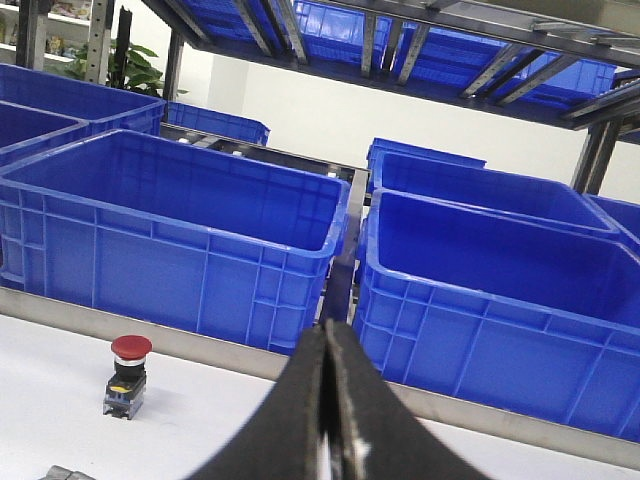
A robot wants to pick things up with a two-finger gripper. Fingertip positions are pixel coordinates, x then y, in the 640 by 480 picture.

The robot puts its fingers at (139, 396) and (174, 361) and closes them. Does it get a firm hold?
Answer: No

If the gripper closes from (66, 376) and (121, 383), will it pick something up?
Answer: No

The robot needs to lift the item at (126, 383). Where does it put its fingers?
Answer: [[96, 370], [158, 371]]

